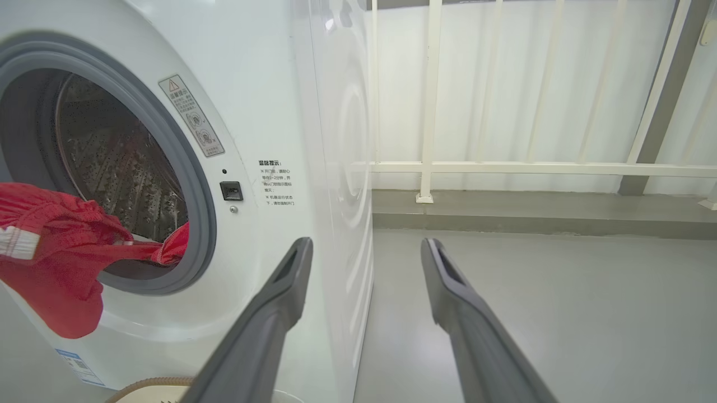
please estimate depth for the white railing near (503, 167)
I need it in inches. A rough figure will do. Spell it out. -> Forty inches.
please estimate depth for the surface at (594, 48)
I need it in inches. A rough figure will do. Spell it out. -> Thirty-four inches.
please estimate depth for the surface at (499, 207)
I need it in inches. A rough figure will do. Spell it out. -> Forty-one inches.
